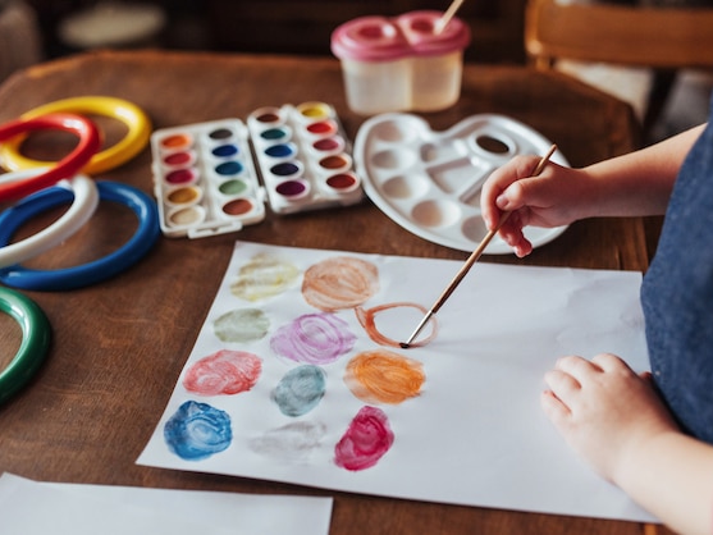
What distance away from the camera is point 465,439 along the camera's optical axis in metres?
0.53

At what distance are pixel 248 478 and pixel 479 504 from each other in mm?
158

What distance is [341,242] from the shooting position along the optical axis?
726 millimetres

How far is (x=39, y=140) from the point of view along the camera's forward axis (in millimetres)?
899

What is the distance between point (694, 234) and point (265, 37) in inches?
77.4

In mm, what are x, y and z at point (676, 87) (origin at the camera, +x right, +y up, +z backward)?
(638, 358, -1480)

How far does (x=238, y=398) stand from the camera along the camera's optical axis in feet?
1.89

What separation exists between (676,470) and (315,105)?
23.5 inches

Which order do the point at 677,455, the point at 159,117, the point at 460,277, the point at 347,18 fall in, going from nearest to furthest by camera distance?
the point at 677,455, the point at 460,277, the point at 159,117, the point at 347,18

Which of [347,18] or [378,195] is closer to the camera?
[378,195]

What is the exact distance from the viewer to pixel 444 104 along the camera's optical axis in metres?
0.91

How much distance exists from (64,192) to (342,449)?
450 mm

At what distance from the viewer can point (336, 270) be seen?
692mm

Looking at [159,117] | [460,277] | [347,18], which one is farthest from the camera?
[347,18]

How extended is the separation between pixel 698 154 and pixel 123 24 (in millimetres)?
1760

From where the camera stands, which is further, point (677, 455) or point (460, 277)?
point (460, 277)

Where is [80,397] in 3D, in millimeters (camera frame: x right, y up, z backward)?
(-214, -100, -583)

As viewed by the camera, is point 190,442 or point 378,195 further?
point 378,195

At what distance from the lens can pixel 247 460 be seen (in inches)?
20.7

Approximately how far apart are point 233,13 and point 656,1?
1256mm

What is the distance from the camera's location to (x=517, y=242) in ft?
2.22

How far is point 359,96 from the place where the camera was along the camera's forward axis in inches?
35.4

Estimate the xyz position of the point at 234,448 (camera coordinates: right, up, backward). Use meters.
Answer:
(-0.09, -0.13, -0.54)
